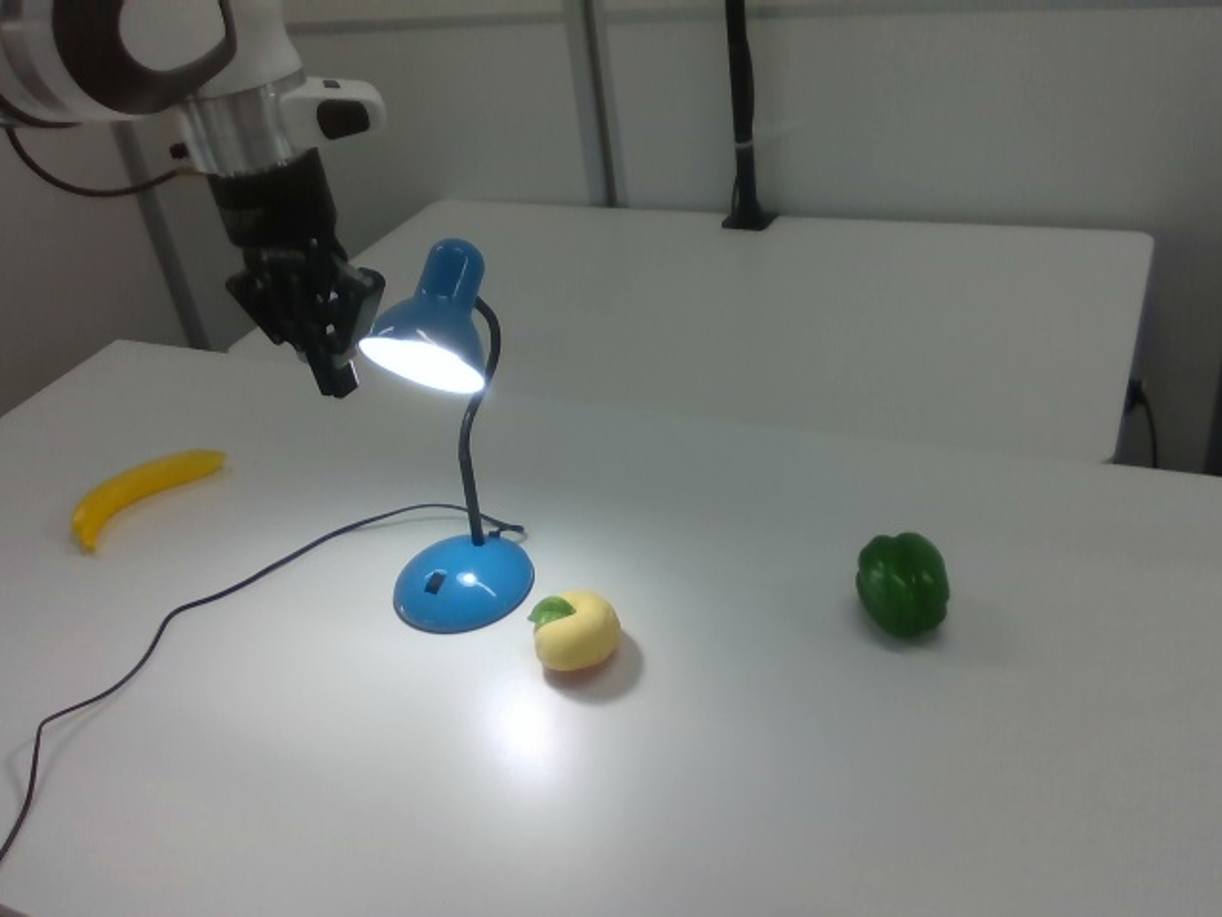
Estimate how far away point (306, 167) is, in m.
0.765
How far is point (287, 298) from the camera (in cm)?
82.2
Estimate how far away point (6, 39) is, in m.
0.630
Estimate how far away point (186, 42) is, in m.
0.653
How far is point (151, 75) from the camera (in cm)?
63.9
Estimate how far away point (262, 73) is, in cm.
72.0
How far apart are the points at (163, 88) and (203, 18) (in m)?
0.048
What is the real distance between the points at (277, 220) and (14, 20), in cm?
19.0
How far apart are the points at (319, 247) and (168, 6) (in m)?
0.185
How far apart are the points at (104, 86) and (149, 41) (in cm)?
3.5
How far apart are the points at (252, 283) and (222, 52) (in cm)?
19.9
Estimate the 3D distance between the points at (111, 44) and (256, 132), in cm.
11.8
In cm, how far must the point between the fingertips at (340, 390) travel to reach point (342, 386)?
1.5
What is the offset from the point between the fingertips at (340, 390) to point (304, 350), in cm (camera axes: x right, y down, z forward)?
-2.1, -2.8, -2.4
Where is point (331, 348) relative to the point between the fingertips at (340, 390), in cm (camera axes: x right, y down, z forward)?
0.2, -2.8, -3.9
